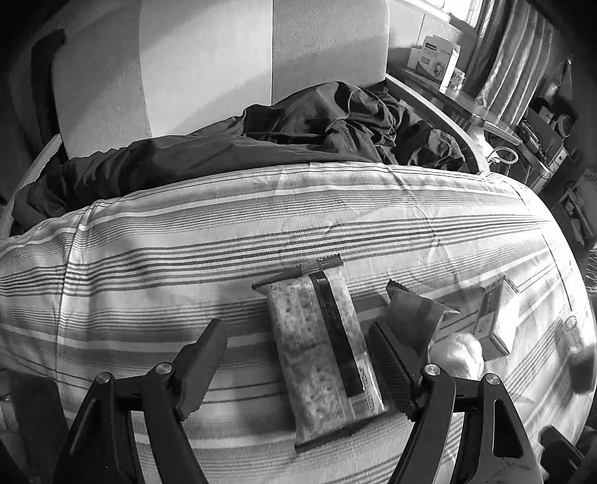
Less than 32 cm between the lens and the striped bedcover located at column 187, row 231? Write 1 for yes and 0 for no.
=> 1
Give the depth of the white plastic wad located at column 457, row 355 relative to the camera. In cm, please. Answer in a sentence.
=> The camera is 11.0 cm from the white plastic wad located at column 457, row 355.
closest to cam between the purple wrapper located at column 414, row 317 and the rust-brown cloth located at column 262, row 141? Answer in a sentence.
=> It's the purple wrapper.
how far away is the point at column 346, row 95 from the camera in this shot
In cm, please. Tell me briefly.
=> Depth: 31.1 cm.
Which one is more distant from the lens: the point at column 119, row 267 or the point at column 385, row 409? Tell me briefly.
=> Looks like the point at column 119, row 267.
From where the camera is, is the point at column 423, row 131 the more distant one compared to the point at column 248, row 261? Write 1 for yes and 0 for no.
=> 1
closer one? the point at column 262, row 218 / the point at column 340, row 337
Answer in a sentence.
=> The point at column 340, row 337 is nearer.
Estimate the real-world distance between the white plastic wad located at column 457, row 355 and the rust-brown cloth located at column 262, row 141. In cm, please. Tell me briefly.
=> Around 26.9 cm.
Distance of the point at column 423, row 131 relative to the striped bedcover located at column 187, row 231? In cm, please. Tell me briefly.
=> Looks like 47.7 cm.
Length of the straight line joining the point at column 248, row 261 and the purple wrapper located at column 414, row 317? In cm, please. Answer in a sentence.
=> My estimate is 11.9 cm.
